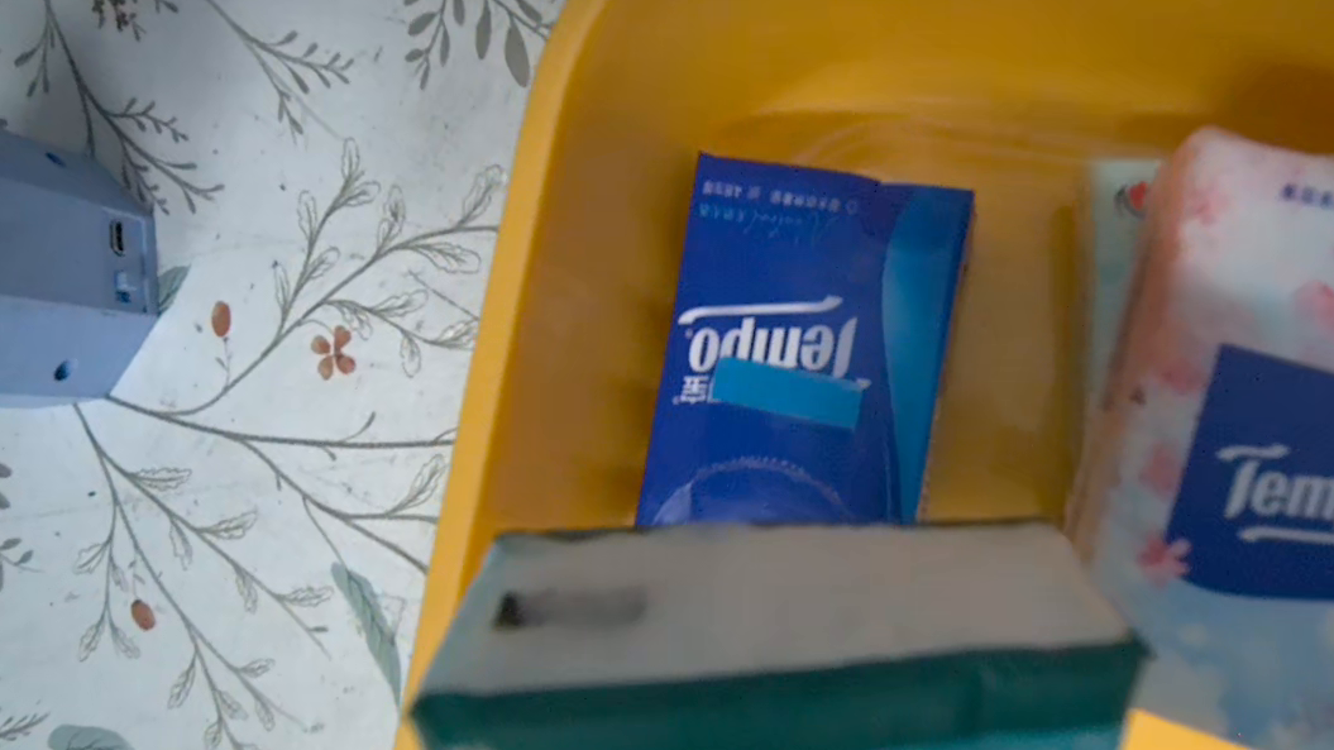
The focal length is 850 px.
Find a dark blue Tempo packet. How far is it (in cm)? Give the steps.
Location: (825, 258)
Edges: (670, 335), (938, 381)
Span in the image = √((938 − 670)² + (381 − 335)²) = 272 px
True span ≈ 4.7 cm
Distance from the camera = focal length × true span / span in the image = 850 × 4.7 / 272 = 14.7 cm
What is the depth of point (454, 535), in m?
0.124
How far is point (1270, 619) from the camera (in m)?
0.111
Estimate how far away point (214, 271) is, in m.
0.209
